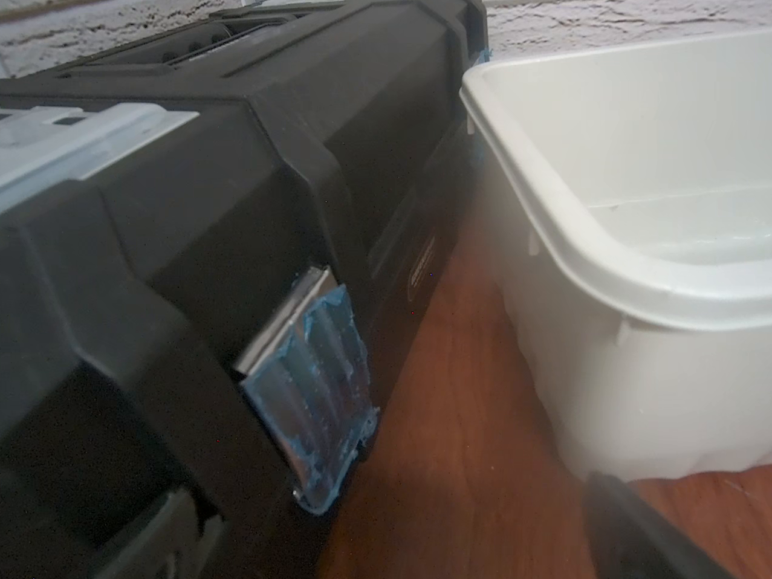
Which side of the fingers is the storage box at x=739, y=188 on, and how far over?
right by 27.0 cm

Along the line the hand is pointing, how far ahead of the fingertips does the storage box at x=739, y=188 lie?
24.8 cm

